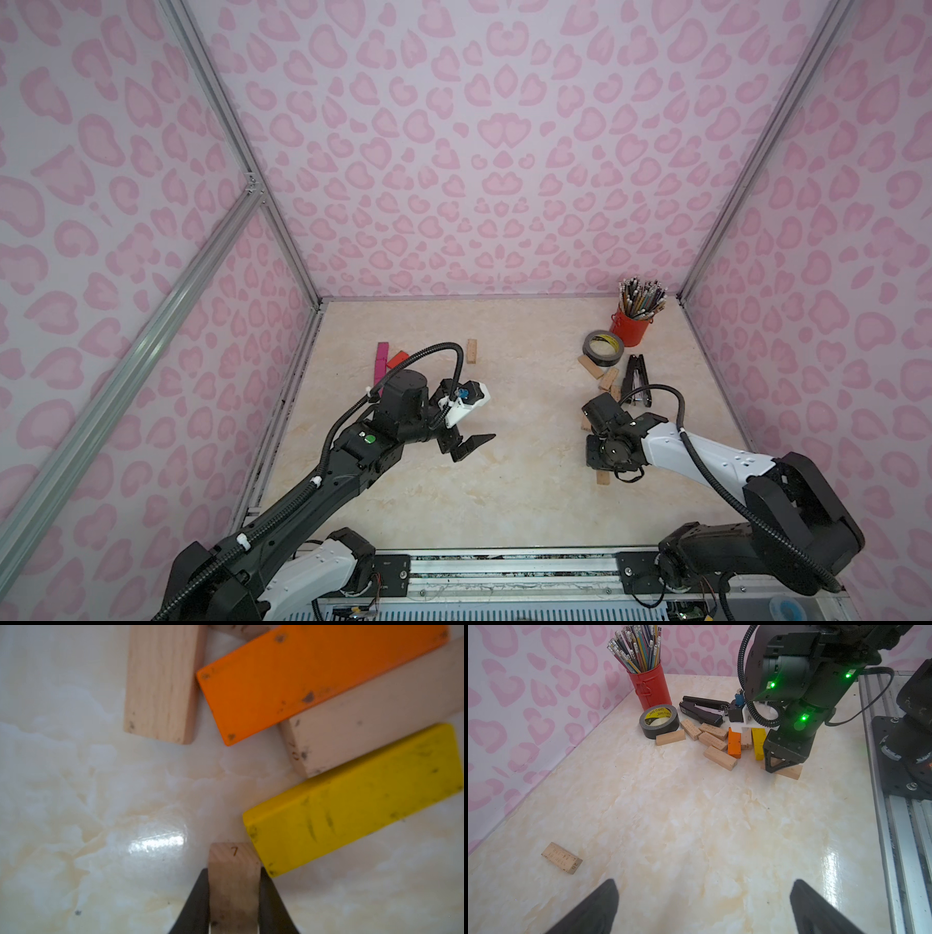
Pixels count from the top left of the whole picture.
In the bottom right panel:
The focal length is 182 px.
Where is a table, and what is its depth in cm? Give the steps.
Location: (675, 820)
Opposite edges: (506, 820), (875, 820)
Size in pixels = 875 − 506 = 369 px
True size ≈ 72.3 cm
Distance from the camera = focal length × true size / size in pixels = 182 × 72.3 / 369 = 35.7 cm
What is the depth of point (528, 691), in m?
0.425
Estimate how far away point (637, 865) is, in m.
0.307
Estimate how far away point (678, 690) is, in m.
0.617
